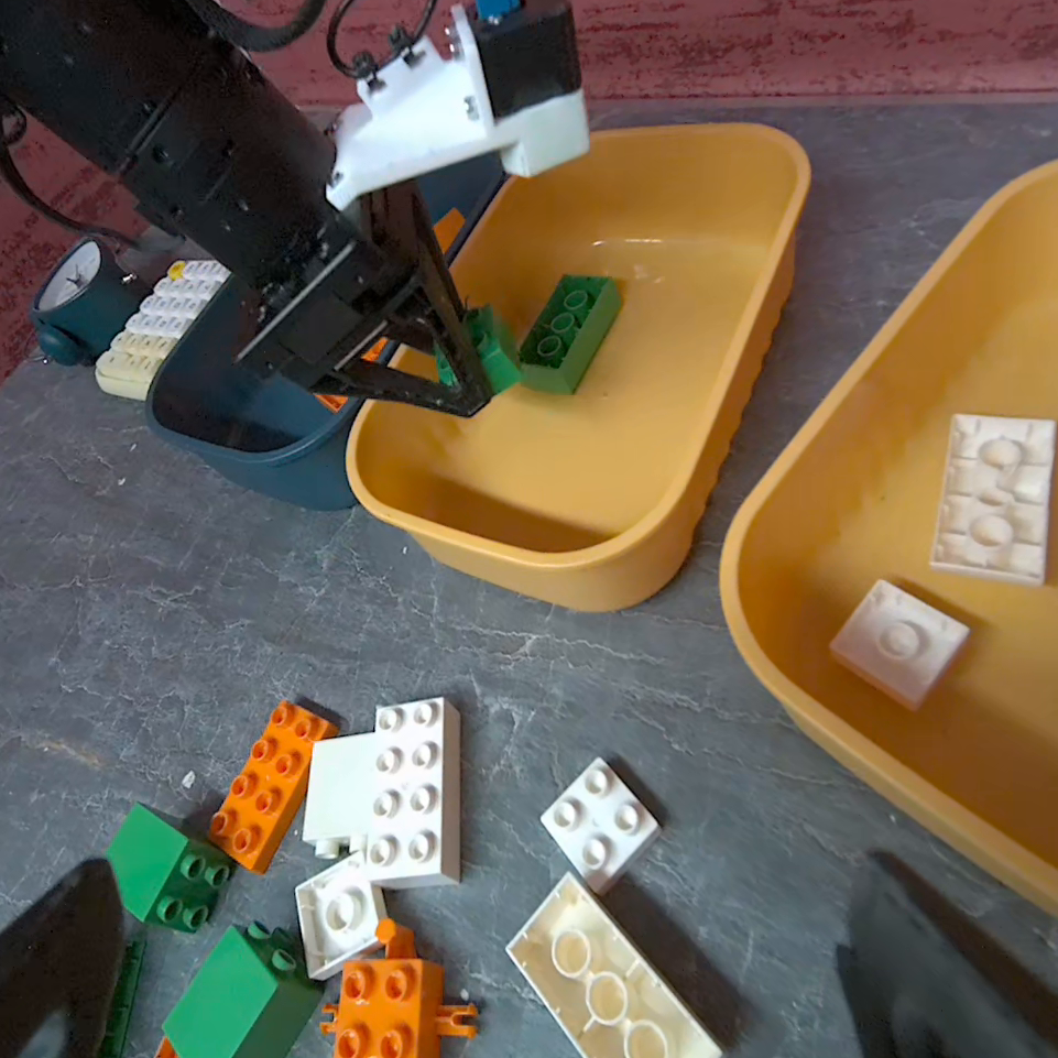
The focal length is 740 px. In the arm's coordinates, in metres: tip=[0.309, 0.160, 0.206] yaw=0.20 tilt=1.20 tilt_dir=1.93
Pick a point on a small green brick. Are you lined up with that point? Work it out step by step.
Small green brick: pixel (584, 305)
Where the gripper would land if lowered vertically: (689, 1057)
Error right in the picture ≈ 0.001 m
Error up in the picture ≈ 0.307 m
Picture right, in the arm's axes = (cos(yaw), sin(yaw)) = (cos(0.20), sin(0.20)) = (0.980, 0.199)
Picture up, in the arm's axes = (-sin(yaw), cos(yaw)) = (-0.199, 0.980)
Move = error right · picture right + error up · picture up = 0.001 · (0.980, 0.199) + 0.307 · (-0.199, 0.980) = (-0.060, 0.301) m
Target = tip + move = (0.309, 0.160) + (-0.060, 0.301) = (0.249, 0.461) m
Length of the move = √((-0.060)² + 0.301²) = 0.307 m
Lined up (within 0.02 m)? 0.307 ≥ 0.02, so no
